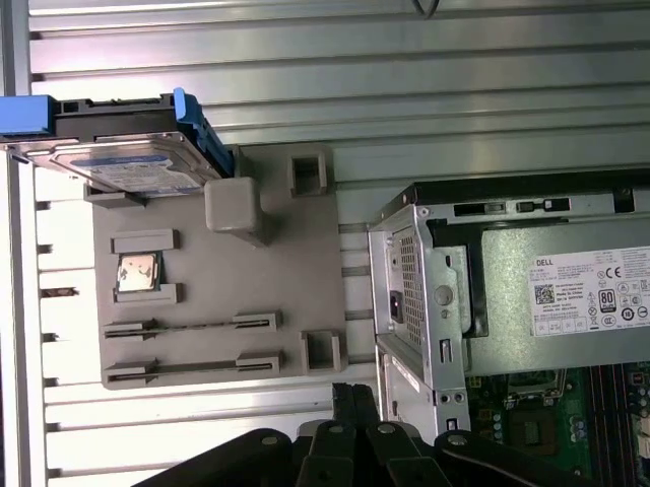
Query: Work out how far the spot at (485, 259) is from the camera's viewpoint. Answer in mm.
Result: Looks like 210 millimetres.
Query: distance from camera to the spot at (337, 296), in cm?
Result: It's roughly 35.9 centimetres from the lens.
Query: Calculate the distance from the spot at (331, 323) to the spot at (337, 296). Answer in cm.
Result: About 2.4 centimetres apart.
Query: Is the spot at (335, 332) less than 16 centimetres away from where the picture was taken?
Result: no
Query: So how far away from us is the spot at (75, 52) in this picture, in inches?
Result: Roughly 14.4 inches from the viewpoint.
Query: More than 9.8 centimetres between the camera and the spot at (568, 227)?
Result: yes
